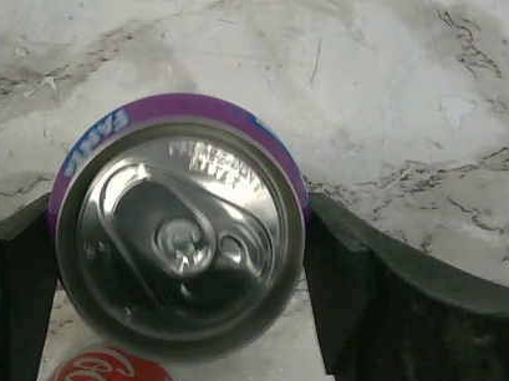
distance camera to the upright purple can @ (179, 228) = 12.0 cm
